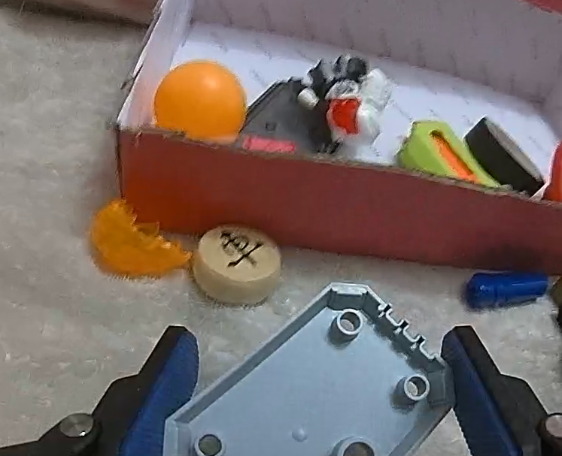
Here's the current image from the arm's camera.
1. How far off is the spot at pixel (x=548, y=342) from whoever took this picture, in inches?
In this image, the depth of the spot at pixel (x=548, y=342) is roughly 7 inches.
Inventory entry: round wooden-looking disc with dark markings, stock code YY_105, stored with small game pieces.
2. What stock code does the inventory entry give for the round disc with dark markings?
The inventory entry gives the stock code YY_105 for the disc.
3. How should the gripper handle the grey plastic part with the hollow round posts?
It should hold the part securely by its outer edges with moderate force, so as not to bend the raised rim or the posts.
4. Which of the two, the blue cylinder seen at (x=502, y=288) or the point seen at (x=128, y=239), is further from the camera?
Of the blue cylinder seen at (x=502, y=288) and the point seen at (x=128, y=239), the camera is farther from the blue cylinder.
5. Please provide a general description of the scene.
An open box holding an assortment of small colourful items stands on a pale, fabric-like surface, with a few more small objects lying in front of it. In the foreground, a grey plastic part lies between the two jaws of a gripper.
